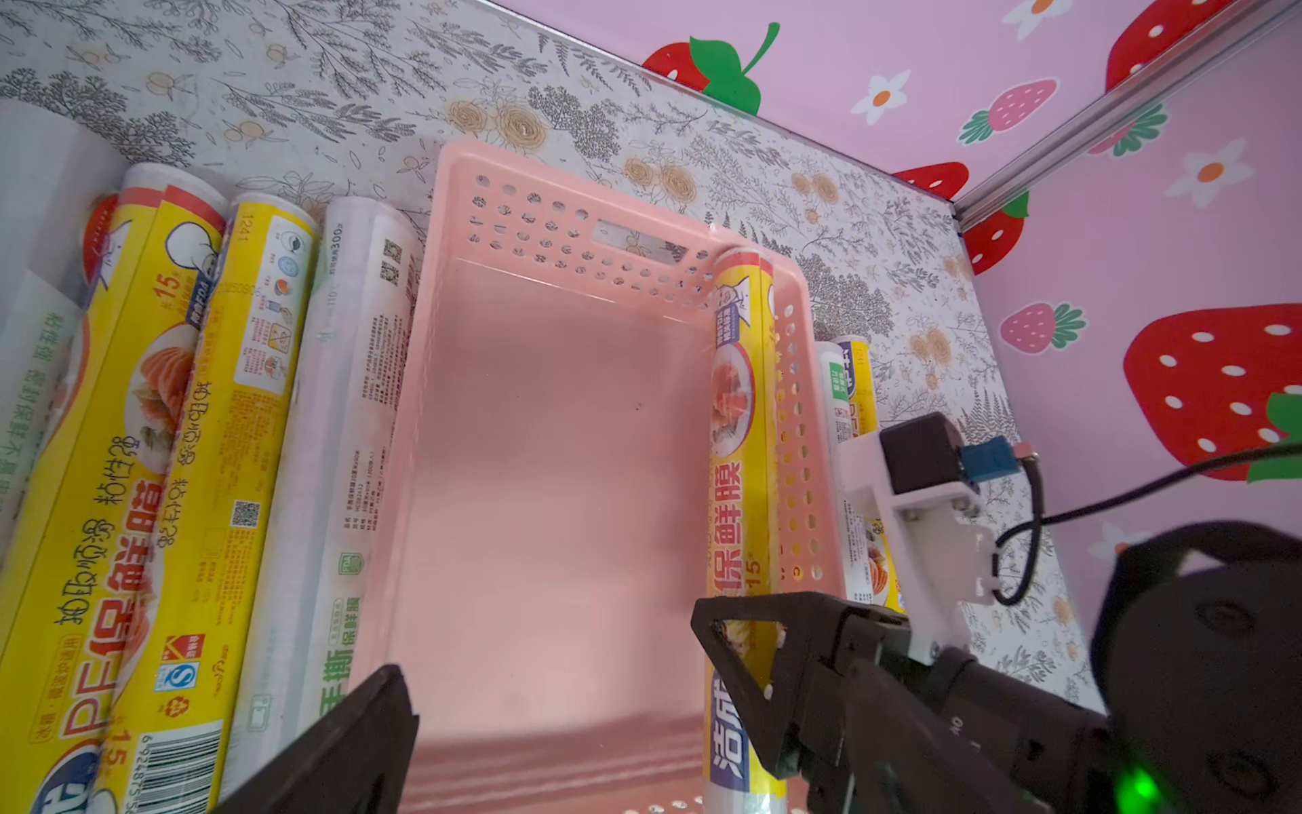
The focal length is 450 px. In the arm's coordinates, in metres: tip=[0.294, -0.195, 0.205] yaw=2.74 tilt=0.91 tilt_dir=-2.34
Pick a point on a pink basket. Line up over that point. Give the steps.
Pink basket: pixel (536, 589)
Going straight down, the gripper lands at: (496, 632)
Error right in the image: about 0.020 m
Error up in the image: about 0.022 m
Image right, in the arm's axes = (cos(yaw), sin(yaw)) = (cos(2.74), sin(2.74)) = (-0.920, 0.391)
Image up, in the arm's axes = (-sin(yaw), cos(yaw)) = (-0.391, -0.920)
Move = error right * image right + error up * image up = 0.020 * (-0.920, 0.391) + 0.022 * (-0.391, -0.920) = (-0.027, -0.012) m
New position = tip + move = (0.294, -0.195) + (-0.027, -0.012) = (0.267, -0.207) m
Length of the move = sqrt((-0.027)^2 + (-0.012)^2) = 0.030 m
Lined up before moving (within 0.02 m)? 0.030 >= 0.02, so no
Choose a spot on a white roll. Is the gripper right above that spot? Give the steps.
White roll: pixel (368, 261)
Going straight down, the gripper lands at: (496, 632)
Error right in the image: about -0.091 m
Error up in the image: about 0.172 m
Image right, in the arm's axes = (cos(yaw), sin(yaw)) = (cos(2.74), sin(2.74)) = (-0.920, 0.391)
Image up, in the arm's axes = (-sin(yaw), cos(yaw)) = (-0.391, -0.920)
Move = error right * image right + error up * image up = -0.091 * (-0.920, 0.391) + 0.172 * (-0.391, -0.920) = (0.016, -0.194) m
New position = tip + move = (0.294, -0.195) + (0.016, -0.194) = (0.310, -0.389) m
Length of the move = sqrt(0.016^2 + (-0.194)^2) = 0.195 m
Lined up (within 0.02 m)? 0.195 >= 0.02, so no
